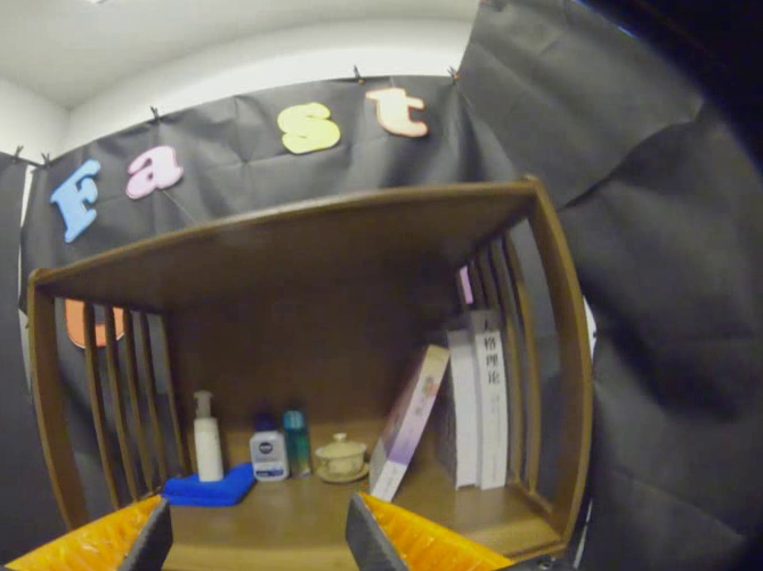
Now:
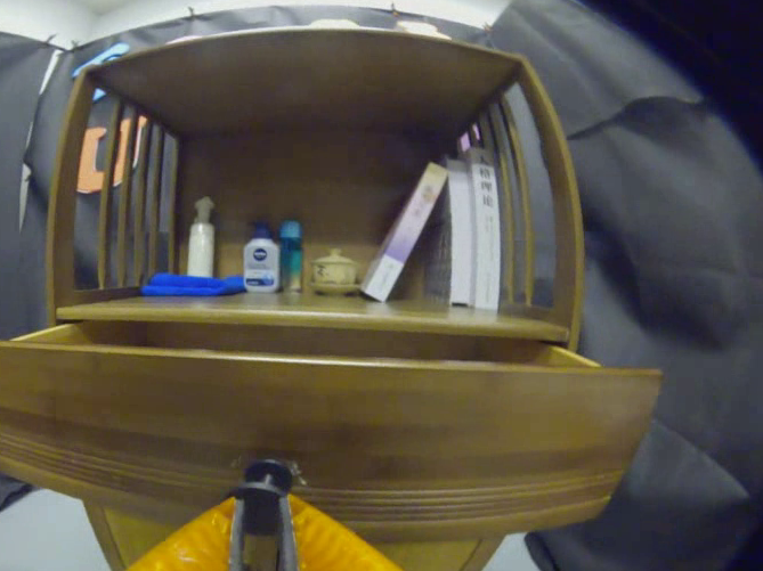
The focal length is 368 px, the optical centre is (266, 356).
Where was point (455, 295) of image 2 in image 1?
[462, 479]
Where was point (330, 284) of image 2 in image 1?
[337, 476]
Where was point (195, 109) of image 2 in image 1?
[174, 294]
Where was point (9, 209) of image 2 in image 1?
[14, 364]
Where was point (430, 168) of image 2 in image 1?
[430, 351]
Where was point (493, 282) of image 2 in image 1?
[499, 464]
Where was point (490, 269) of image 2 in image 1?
[497, 452]
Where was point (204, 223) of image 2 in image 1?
[206, 417]
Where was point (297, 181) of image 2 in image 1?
[292, 357]
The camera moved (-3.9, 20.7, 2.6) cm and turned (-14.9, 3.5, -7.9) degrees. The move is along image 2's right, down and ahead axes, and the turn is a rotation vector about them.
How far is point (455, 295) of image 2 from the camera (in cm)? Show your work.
Same point in image 1: (462, 479)
Lens distortion: too large to triangulate
Estimated depth ~ 45.1 cm
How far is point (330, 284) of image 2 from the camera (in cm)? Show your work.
Same point in image 1: (337, 476)
Lens distortion: too large to triangulate
Estimated depth ~ 56.1 cm
